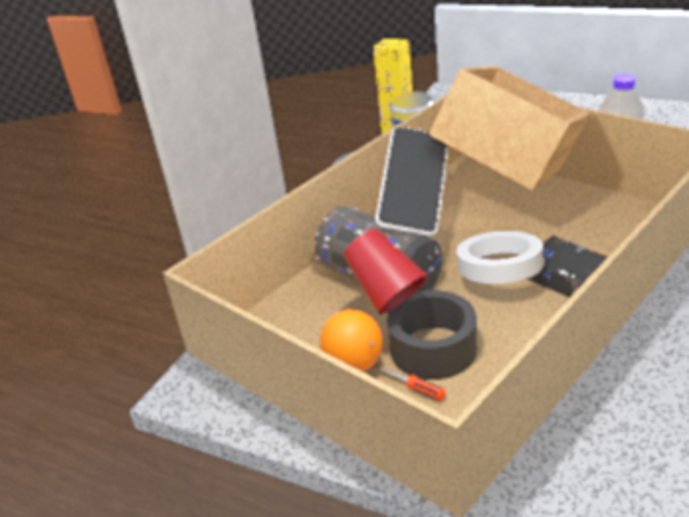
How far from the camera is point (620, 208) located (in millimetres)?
1072

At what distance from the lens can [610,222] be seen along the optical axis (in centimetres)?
104.7

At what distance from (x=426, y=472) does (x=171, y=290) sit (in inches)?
14.26

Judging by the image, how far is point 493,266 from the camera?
2.921ft

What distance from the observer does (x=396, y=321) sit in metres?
0.85

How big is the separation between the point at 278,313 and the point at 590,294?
38.9 cm

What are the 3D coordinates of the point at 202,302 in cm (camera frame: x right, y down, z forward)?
(-15.4, 4.8, 83.0)

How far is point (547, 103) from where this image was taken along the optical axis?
3.463 feet

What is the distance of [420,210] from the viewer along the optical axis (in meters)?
0.93

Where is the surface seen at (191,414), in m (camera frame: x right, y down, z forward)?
(-0.169, 0.173, 0.841)

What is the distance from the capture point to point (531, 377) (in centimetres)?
71.5

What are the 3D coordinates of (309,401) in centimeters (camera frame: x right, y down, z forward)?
(-3.5, 14.5, 77.6)

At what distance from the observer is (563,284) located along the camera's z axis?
0.92 m

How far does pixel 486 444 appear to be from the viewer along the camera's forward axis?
0.68 meters
